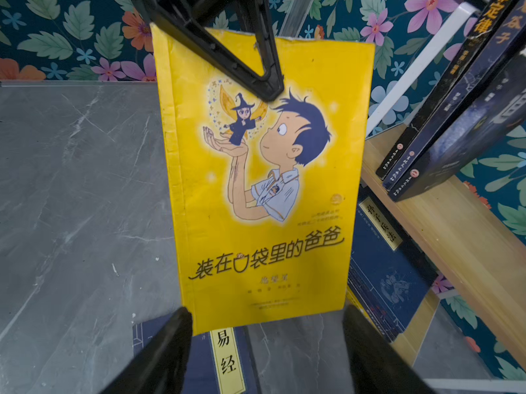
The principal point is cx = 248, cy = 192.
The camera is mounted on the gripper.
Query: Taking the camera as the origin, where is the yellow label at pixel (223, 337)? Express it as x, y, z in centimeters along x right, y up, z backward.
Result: (-5.5, -18.4, -29.4)
